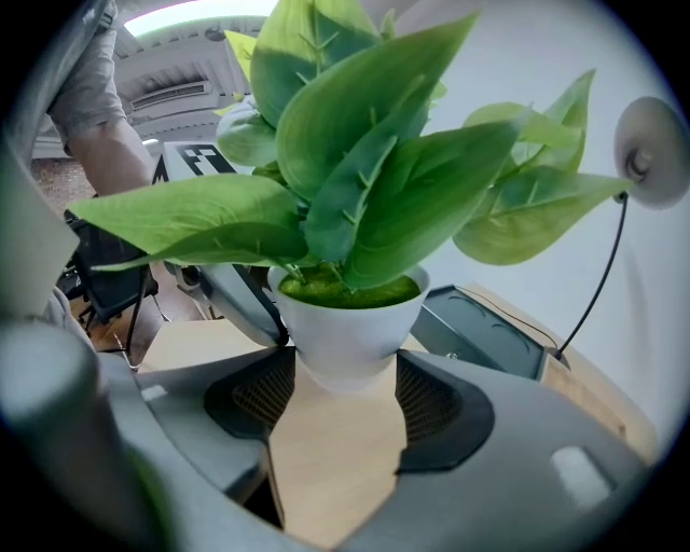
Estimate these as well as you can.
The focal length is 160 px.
Has point column 334, row 397 got more than 8 centimetres of space between it and the camera?
=> yep
Point column 480, row 363: less than 6.8 centimetres from camera?
=> nope
Find the distance between point column 318, row 352 and point column 334, row 397. (in cm) Just the number.
=> 15.7
how far apart point column 480, row 363 and point column 344, row 402
(in cm) Just the number.
=> 18.8
What is the depth value of point column 344, row 402? (in cm) Just the number.
=> 17.1
How far does the camera sit from point column 449, row 298? (in cm) Just the number.
=> 28.9
How far is point column 417, row 398 from me, looking through this camera? (in cm) Just the number.
=> 6.2
